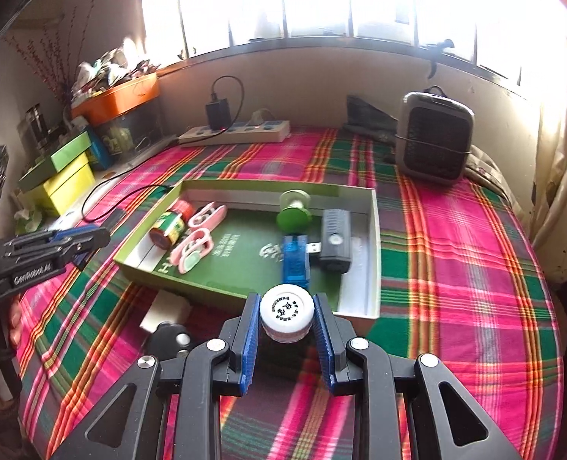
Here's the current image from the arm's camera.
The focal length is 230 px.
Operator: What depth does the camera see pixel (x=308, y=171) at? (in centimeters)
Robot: ~33.5 centimeters.
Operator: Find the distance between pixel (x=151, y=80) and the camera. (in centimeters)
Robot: ~46.9 centimeters.
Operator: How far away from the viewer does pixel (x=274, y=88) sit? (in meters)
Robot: ~0.469 meters.
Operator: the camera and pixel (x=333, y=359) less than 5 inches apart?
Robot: Yes.
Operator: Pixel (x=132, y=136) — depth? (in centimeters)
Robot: ~50.4 centimeters.
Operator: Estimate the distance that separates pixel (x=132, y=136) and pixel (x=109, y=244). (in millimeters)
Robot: ~404 millimeters.
